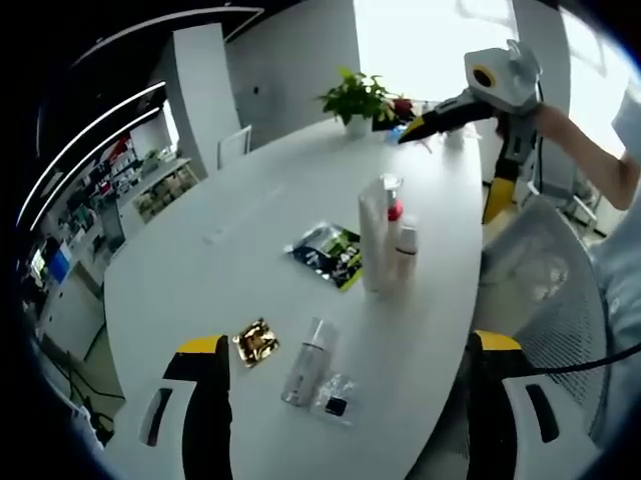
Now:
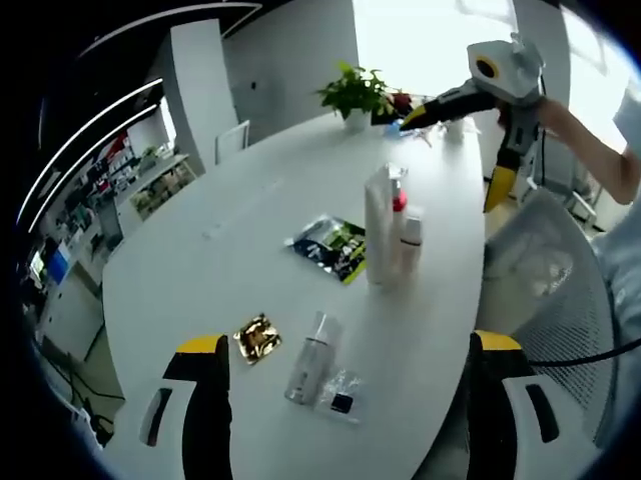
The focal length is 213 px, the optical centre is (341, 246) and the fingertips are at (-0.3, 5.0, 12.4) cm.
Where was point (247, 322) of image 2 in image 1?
[246, 326]
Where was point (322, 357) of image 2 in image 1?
[317, 361]
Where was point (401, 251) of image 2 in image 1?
[396, 259]
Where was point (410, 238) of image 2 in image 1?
[405, 247]
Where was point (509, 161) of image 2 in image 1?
[507, 172]
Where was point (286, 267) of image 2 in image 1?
[286, 273]
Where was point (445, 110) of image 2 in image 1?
[443, 120]
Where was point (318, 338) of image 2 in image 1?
[315, 343]
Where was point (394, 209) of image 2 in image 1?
[389, 219]
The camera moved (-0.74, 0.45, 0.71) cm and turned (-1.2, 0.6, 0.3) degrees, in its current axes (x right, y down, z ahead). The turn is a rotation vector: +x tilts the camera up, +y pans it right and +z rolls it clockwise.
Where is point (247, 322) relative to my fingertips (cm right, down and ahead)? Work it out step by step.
Same point in image 1: (246, 326)
Lens distortion: too large to triangulate
Depth ≈ 29.1 cm
Right of the camera ≈ -14.5 cm
Down from the camera ≈ 11.8 cm
Offset = (right, down, depth) - fingertips = (-14.5, 11.8, 29.1) - (-0.3, 5.0, 12.4) = (-14.2, 6.8, 16.7) cm
If I closed now, would that point be between the fingertips? no
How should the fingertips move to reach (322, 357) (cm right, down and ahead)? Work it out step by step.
Same point in image 1: (317, 361)
Lens distortion: too large to triangulate
Depth ≈ 22.4 cm
Right of the camera ≈ -2.3 cm
Down from the camera ≈ 13.0 cm
Offset = (right, down, depth) - fingertips = (-2.3, 13.0, 22.4) - (-0.3, 5.0, 12.4) = (-2.0, 8.0, 10.0) cm
If I closed now, would that point be between the fingertips? no
